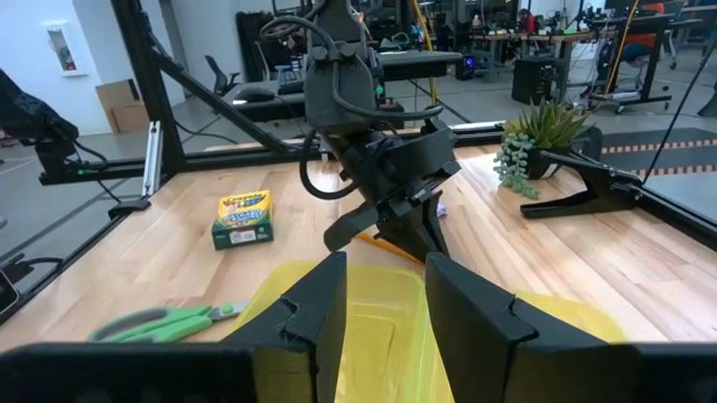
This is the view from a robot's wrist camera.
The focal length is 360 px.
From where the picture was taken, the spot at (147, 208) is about 57.4 centimeters away.
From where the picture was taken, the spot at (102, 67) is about 360.6 centimeters away.
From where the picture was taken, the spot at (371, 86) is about 29.9 centimeters away.
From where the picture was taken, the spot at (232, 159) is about 72.1 centimeters away.
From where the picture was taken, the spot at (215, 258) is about 43.1 centimeters away.
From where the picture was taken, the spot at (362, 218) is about 32.7 centimeters away.
